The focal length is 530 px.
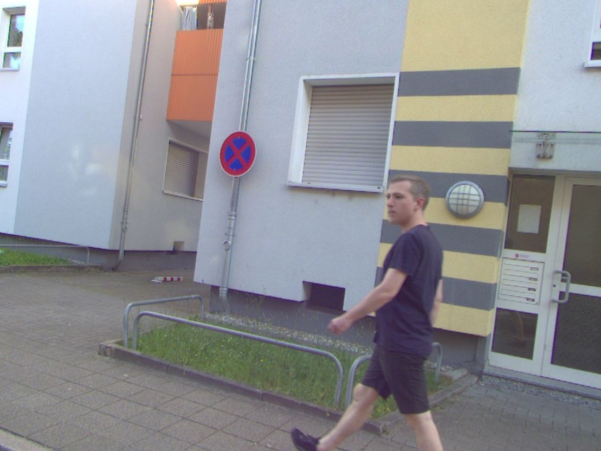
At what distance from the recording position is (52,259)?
10.8 meters

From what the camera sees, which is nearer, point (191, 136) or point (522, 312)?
point (522, 312)

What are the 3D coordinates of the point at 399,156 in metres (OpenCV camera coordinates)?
(1.13, -0.77, 6.45)

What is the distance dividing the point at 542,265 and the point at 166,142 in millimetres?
9498

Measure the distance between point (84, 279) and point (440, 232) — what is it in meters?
8.85

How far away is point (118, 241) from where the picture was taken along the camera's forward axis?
1171cm

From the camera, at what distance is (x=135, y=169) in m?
12.1

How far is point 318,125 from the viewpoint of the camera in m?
7.18

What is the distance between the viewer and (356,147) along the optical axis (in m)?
6.97

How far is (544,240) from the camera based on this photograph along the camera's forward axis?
6136mm

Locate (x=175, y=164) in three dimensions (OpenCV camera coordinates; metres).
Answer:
(-3.40, -1.58, 14.18)

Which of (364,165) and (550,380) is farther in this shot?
(364,165)

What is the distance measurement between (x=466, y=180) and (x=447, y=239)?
3360 mm

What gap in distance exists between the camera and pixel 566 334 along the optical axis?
6.03 meters

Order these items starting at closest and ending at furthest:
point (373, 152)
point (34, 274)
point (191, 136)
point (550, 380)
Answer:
point (550, 380) < point (373, 152) < point (34, 274) < point (191, 136)

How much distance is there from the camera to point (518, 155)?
599cm

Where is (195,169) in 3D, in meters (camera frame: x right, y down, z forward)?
(-3.04, -1.54, 15.17)

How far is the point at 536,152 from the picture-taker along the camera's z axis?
19.4 feet

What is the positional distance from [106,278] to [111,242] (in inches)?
42.0

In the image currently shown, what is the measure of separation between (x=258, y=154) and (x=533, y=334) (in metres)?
3.81

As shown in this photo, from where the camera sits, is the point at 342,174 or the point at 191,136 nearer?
the point at 342,174

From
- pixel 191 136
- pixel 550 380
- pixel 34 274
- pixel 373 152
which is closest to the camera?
pixel 550 380

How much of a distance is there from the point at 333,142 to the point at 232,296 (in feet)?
8.01
